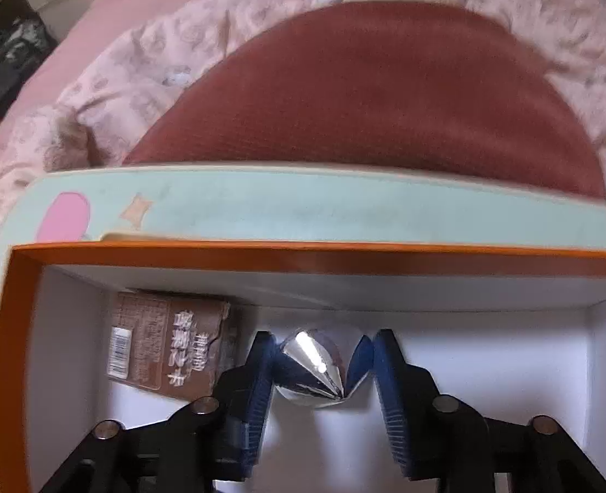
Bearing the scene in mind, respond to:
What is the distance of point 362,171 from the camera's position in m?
0.154

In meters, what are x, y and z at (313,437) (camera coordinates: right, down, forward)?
(0.003, 0.075, 0.118)

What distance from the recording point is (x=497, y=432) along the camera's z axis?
65 mm

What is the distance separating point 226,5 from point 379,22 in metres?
0.453

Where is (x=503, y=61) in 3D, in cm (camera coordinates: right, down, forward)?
(12.5, -11.8, 16.2)

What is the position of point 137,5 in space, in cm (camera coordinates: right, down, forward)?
(-47.2, -67.0, 67.9)

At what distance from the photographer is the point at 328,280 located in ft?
0.309

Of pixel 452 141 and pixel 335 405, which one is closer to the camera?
pixel 335 405

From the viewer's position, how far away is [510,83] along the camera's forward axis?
16.0 centimetres

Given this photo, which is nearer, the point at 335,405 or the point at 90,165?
the point at 335,405

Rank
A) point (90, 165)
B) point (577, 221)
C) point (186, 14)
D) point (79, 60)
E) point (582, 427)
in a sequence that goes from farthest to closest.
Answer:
point (79, 60), point (186, 14), point (90, 165), point (577, 221), point (582, 427)

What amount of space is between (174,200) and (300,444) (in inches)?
5.19

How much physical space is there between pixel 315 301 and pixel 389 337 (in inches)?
1.15

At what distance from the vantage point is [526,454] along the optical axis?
0.186 feet

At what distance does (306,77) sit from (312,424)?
16.5cm

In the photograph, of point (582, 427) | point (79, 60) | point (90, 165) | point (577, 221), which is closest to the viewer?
point (582, 427)

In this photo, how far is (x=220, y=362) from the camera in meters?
0.115

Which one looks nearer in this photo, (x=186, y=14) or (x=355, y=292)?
(x=355, y=292)

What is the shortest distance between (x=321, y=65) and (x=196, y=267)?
130 mm

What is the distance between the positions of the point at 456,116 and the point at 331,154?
69 millimetres

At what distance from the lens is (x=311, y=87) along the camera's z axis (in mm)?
161

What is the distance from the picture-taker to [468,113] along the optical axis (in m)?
0.152

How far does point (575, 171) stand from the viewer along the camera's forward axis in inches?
5.69
